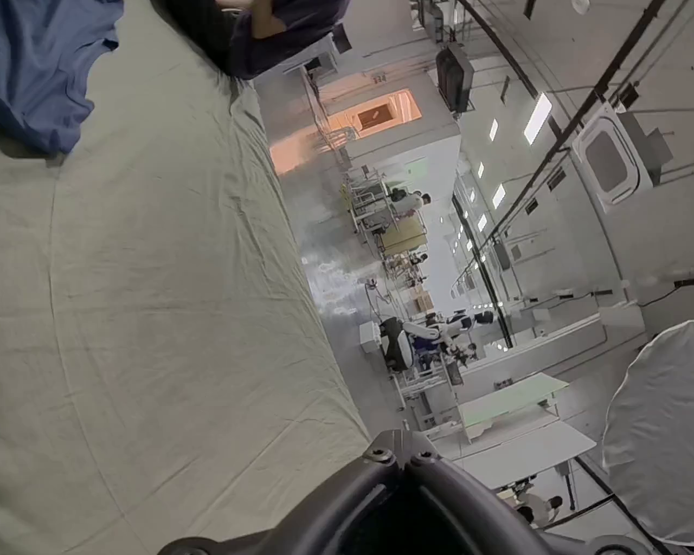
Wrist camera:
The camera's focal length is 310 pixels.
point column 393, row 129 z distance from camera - 654.0 cm
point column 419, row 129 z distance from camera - 641.0 cm
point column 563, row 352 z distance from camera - 471.4 cm
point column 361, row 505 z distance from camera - 6.6 cm
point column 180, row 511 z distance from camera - 26.0 cm
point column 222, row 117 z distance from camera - 68.6 cm
